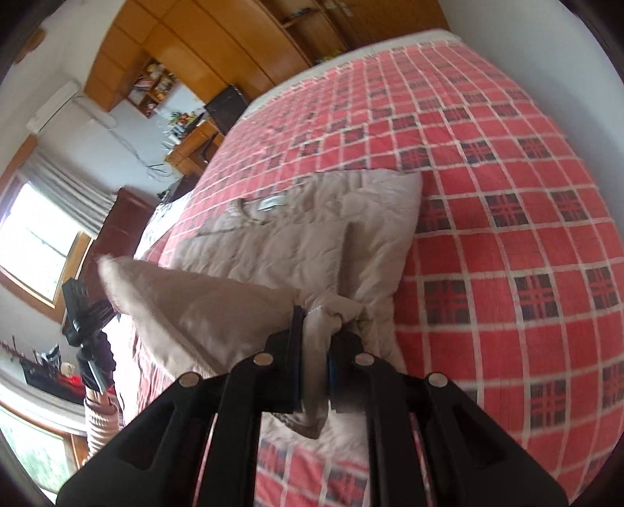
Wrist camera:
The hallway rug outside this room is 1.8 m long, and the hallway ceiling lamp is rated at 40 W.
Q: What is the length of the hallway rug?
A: 1.8 m
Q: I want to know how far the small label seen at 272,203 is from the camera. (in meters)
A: roughly 0.39 metres
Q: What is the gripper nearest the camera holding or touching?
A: Part of the beige quilted garment
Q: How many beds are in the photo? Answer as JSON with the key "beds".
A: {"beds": 1}
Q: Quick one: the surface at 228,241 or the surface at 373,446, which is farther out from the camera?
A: the surface at 228,241
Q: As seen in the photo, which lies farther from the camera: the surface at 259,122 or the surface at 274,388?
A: the surface at 259,122
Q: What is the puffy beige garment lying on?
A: The beige garment is lying on a bed with a red checked cover.
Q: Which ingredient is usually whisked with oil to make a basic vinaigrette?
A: Vinegar
